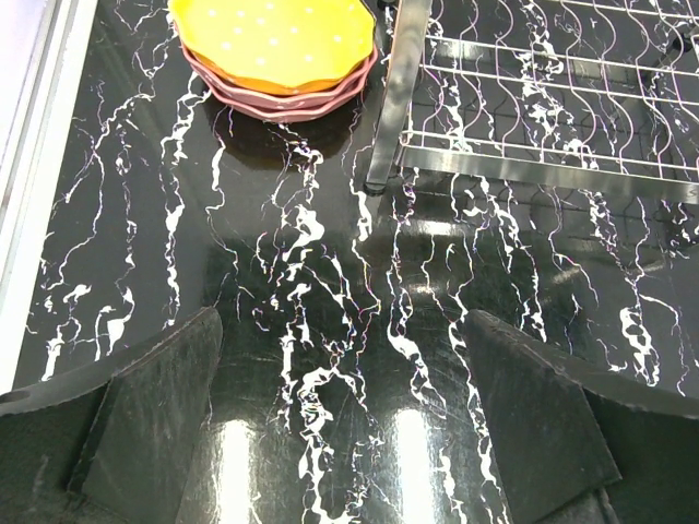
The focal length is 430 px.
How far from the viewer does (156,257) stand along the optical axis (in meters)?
0.381

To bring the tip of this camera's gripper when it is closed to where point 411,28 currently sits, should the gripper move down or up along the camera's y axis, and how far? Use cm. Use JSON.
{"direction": "up", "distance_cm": 17.1}

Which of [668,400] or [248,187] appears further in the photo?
[248,187]

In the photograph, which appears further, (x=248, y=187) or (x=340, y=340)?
(x=248, y=187)

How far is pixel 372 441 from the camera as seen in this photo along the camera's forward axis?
1.123 ft

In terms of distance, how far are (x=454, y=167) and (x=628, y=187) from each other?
0.153 meters

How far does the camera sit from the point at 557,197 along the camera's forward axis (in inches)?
17.16

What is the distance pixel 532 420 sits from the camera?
9.6 centimetres

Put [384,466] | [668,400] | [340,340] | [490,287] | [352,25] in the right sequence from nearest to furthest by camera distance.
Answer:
[668,400] < [384,466] < [340,340] < [490,287] < [352,25]

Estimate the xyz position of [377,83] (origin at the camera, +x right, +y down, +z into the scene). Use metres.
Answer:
(0.029, -0.202, 0.469)

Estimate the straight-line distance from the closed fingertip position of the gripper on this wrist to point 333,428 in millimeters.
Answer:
225

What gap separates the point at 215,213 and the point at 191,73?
17.2 cm

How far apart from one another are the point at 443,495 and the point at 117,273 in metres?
0.332

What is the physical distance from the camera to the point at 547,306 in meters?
0.394

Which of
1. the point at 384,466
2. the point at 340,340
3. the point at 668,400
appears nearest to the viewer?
the point at 668,400

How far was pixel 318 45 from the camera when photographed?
0.424 meters

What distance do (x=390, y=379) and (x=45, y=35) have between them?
0.536 metres

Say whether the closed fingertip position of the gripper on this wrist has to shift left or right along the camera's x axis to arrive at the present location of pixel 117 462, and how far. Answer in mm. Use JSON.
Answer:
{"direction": "left", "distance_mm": 43}

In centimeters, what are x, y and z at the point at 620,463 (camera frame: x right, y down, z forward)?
(4.2, 3.1, 6.6)

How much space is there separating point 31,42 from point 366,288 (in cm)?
47.3

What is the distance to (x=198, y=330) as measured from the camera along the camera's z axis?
12.3 cm

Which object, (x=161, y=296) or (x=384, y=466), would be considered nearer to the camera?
(x=384, y=466)

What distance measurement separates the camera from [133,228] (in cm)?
38.9

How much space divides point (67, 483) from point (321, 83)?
0.385 metres

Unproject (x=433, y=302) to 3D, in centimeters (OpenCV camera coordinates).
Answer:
(7.4, 3.4, 38.6)

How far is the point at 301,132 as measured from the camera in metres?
0.439

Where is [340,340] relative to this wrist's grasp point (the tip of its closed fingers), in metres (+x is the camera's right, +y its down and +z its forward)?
(-0.008, 0.045, 0.219)
